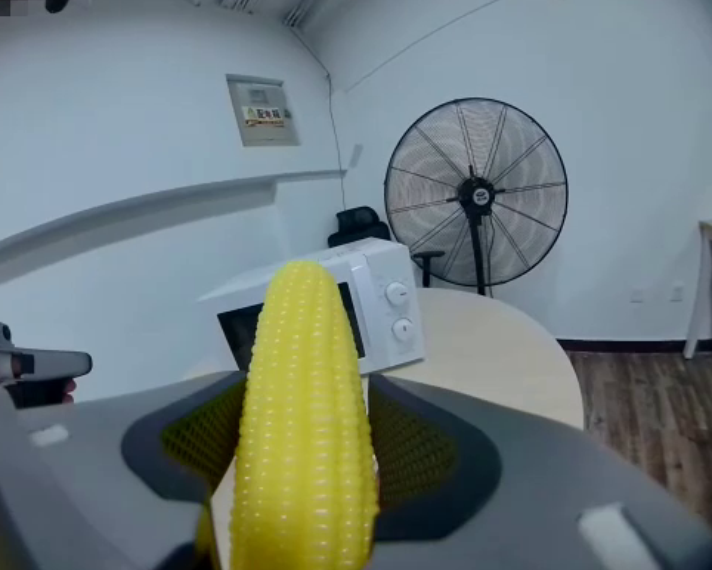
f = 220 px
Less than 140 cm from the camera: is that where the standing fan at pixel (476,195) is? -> yes
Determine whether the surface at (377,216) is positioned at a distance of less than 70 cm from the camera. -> no
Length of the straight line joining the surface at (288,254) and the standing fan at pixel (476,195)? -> 114.9 cm
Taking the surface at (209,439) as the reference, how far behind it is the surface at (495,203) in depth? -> 78.5 cm
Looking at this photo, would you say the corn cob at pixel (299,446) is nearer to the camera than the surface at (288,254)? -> yes
